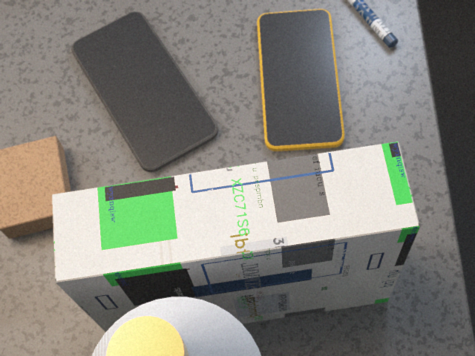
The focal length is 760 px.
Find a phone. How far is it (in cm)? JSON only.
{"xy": [144, 91], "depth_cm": 69.2}
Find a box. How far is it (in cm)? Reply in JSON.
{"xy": [242, 236], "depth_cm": 45.5}
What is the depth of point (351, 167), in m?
0.469
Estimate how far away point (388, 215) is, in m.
0.454
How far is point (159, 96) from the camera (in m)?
0.689
